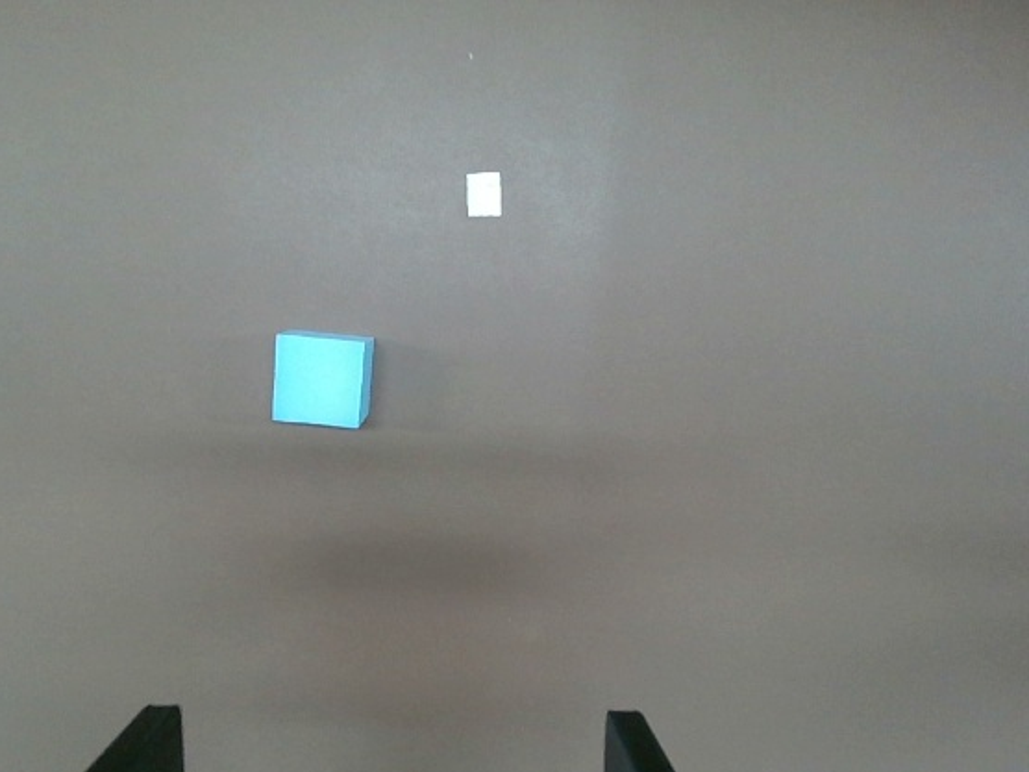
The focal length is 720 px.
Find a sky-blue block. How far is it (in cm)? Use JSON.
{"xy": [324, 378], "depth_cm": 48.2}
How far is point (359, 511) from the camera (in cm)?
56.9
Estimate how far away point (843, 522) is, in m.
0.578
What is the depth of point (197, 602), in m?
0.584
